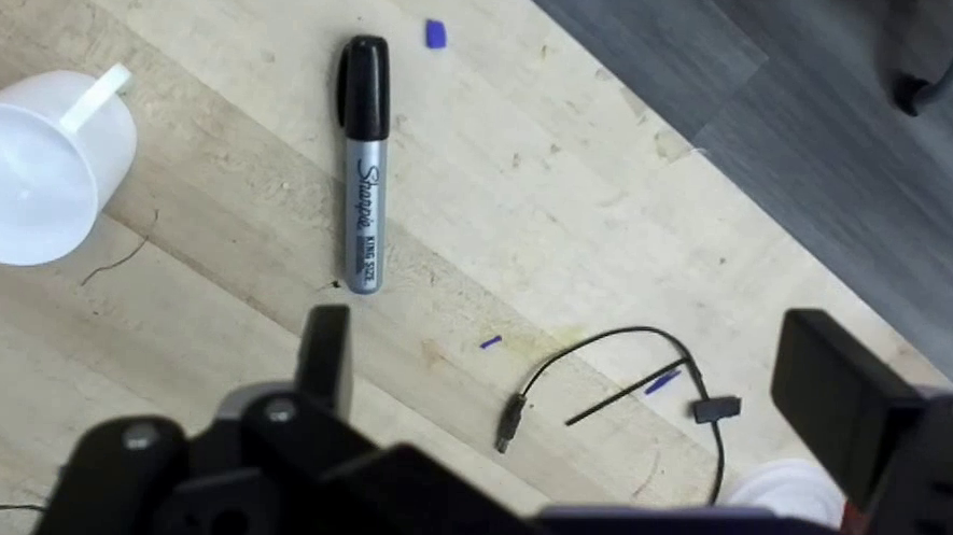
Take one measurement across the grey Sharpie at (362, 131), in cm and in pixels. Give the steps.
Physical size ≈ 13.7 cm
Endpoints: (362, 36), (362, 293)
Size in the image = 293 − 36 = 257 px
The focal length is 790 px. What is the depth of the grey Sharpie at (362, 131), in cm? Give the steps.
Depth = focal length × physical size ÷ size in the image = 790 × 13.7 ÷ 257 = 42.1 cm
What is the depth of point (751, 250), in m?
0.46
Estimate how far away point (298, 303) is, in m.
0.46
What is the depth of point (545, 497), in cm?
52.9
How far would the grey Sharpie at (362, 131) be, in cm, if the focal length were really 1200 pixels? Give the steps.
Depth = focal length × physical size ÷ size in the image = 1200 × 13.7 ÷ 257 = 64.0 cm
